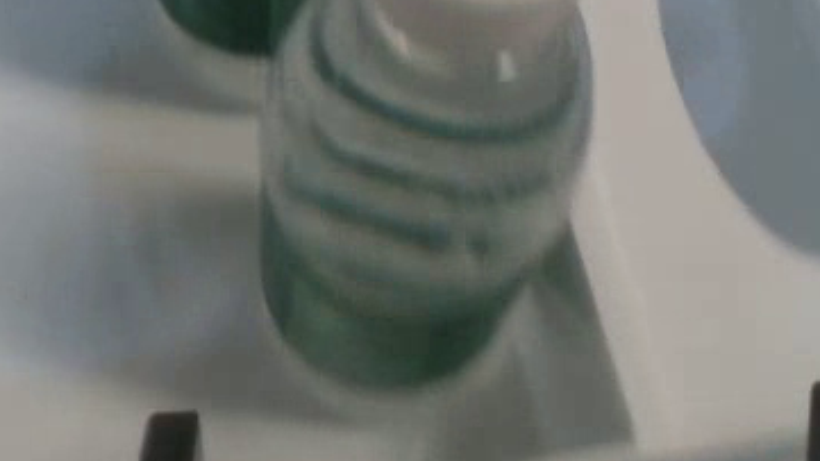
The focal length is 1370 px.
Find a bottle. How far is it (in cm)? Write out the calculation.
Pixel: (425, 107)
Edge pixels: (268, 80), (586, 133)
Span in pixels = √((586 - 268)² + (133 - 80)²) = 322 px
Physical span ≈ 5.9 cm
Depth = focal length × physical span / span in pixels = 1370 × 5.9 / 322 = 25.1 cm
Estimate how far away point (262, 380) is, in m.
0.358
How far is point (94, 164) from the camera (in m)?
0.379
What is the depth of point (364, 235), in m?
0.252
